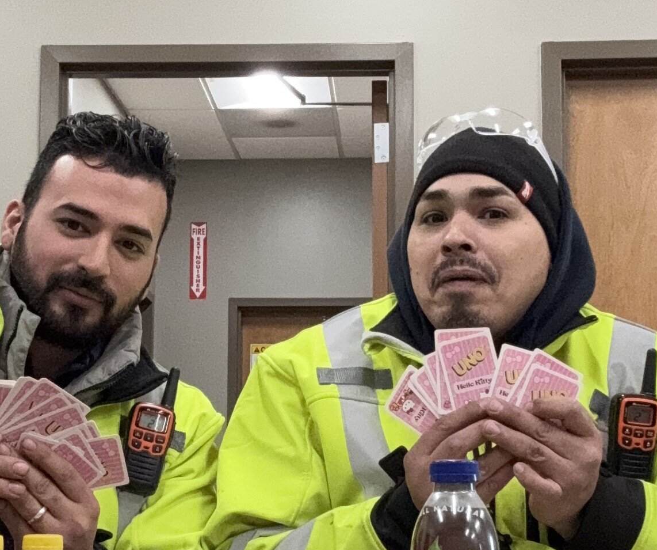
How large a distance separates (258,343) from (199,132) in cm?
138

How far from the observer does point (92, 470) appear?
5.42ft

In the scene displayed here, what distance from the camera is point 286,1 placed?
381 centimetres

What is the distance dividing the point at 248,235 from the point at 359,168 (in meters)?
0.86

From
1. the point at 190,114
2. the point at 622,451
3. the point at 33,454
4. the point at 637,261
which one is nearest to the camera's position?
the point at 33,454

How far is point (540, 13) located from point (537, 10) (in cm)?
1

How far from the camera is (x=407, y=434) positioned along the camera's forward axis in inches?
70.3

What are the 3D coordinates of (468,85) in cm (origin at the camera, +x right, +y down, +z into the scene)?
(46, -61, 371)

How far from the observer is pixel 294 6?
12.5 ft

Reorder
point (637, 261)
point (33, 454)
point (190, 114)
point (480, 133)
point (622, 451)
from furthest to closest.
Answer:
point (190, 114), point (637, 261), point (480, 133), point (622, 451), point (33, 454)

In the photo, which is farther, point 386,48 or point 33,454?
point 386,48

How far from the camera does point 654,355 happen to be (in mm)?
1839

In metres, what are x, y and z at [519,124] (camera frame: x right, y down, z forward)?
(0.36, -0.28, 2.15)

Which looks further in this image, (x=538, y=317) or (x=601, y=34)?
(x=601, y=34)

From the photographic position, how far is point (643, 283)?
3681 millimetres

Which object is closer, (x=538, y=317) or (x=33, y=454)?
(x=33, y=454)

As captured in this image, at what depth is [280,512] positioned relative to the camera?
1716 millimetres

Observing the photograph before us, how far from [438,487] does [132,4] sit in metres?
3.01

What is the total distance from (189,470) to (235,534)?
0.22 m

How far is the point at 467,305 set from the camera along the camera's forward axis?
190cm

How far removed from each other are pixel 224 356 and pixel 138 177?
16.7 ft

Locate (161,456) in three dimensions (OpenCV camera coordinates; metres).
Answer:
(-0.28, 0.30, 1.85)

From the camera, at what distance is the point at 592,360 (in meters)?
1.88
